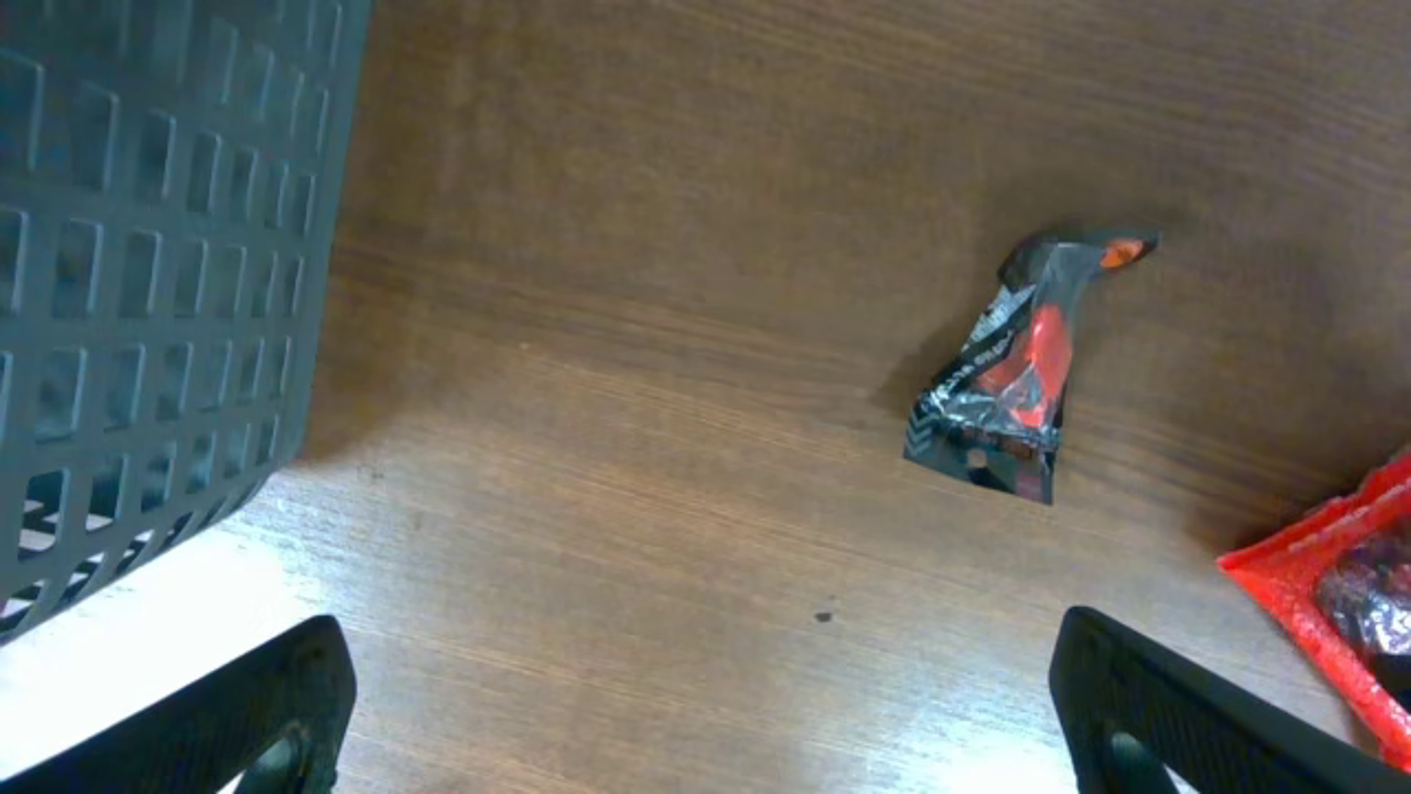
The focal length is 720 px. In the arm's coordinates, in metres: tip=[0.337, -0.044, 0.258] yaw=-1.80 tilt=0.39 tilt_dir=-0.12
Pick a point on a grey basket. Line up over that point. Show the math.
Grey basket: pixel (179, 98)
Going straight down, the gripper lands at: (728, 431)
Offset right in the picture ≈ -0.173 m
Offset up in the picture ≈ 0.118 m
Picture right, in the arm's axes = (cos(yaw), sin(yaw)) = (cos(-1.80), sin(-1.80)) = (-0.227, -0.974)
Picture up, in the arm's axes = (-sin(yaw), cos(yaw)) = (0.974, -0.227)
Move = offset right × picture right + offset up × picture up = -0.173 × (-0.227, -0.974) + 0.118 × (0.974, -0.227) = (0.154, 0.142) m
Target = tip + move = (0.337, -0.044) + (0.154, 0.142) = (0.491, 0.098) m
Distance to move = √(0.154² + 0.142²) = 0.209 m
Lined up already (within 0.02 m)? 0.209 ≥ 0.02, so no
